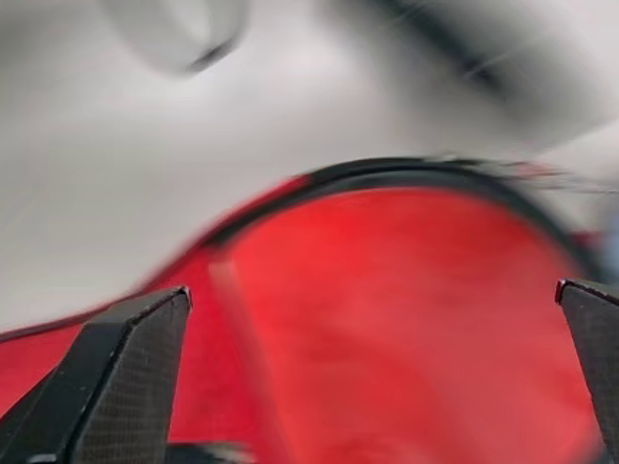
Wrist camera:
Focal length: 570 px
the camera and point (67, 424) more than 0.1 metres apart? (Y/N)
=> N
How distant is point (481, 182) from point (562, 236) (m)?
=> ~0.043 metres
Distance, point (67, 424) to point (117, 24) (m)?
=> ~0.320 metres
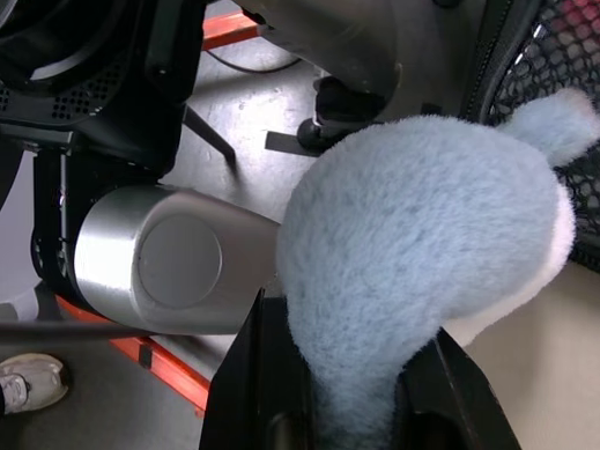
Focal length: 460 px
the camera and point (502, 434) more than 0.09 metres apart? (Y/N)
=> N
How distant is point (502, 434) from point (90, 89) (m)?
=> ~0.242 metres
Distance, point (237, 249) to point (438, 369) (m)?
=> ~0.246 metres
